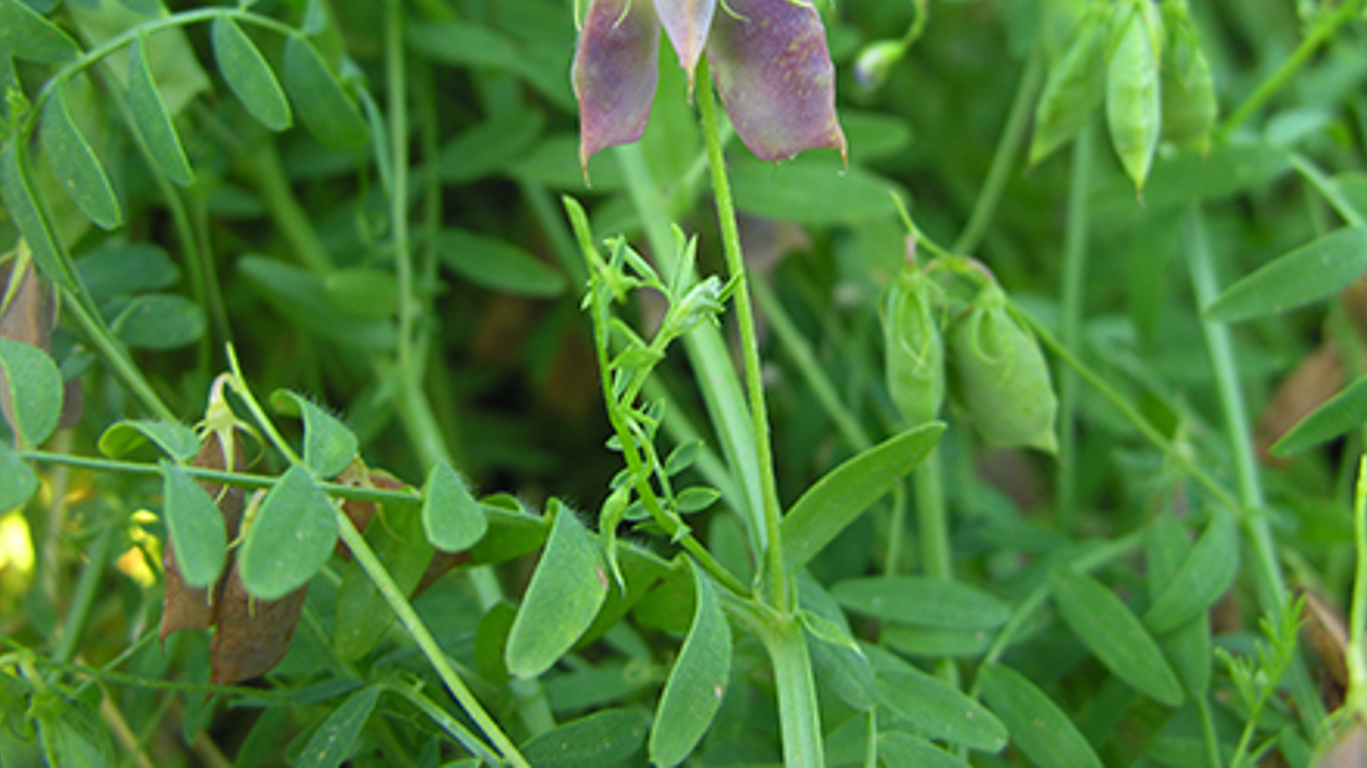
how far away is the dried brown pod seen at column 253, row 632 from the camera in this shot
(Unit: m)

0.156 m

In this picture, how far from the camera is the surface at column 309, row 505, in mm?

147 mm

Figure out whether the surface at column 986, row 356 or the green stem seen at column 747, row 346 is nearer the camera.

The green stem seen at column 747, row 346

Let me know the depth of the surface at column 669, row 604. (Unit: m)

0.167 m

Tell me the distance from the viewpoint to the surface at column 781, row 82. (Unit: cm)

14.8 cm

